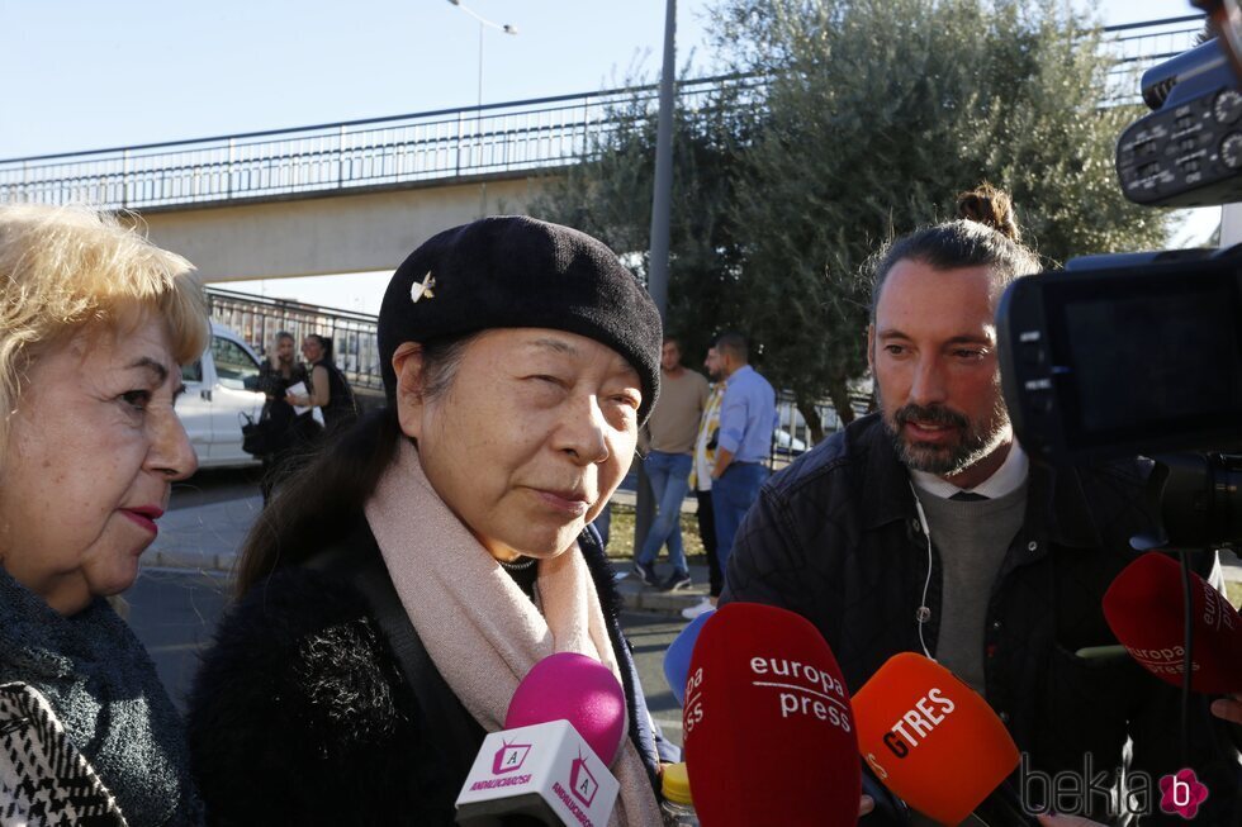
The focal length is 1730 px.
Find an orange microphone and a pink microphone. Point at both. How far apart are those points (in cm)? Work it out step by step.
Orange microphone: pixel (937, 744), depth ≈ 118.5 cm
Pink microphone: pixel (551, 749), depth ≈ 95.3 cm
Difference across the image ≈ 25.9 cm
Depth difference = 118.5 - 95.3 = 23.2 cm
Straight-line distance = sqrt(difference across the image^2 + depth difference^2) = sqrt(25.9^2 + 23.2^2) = 34.8 cm
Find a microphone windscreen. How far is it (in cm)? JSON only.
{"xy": [573, 700], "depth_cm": 109.0}
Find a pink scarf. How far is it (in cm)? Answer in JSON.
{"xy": [492, 612], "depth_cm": 123.2}
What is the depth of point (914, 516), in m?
1.535
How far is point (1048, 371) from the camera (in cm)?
99.0
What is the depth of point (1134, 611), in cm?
129.1
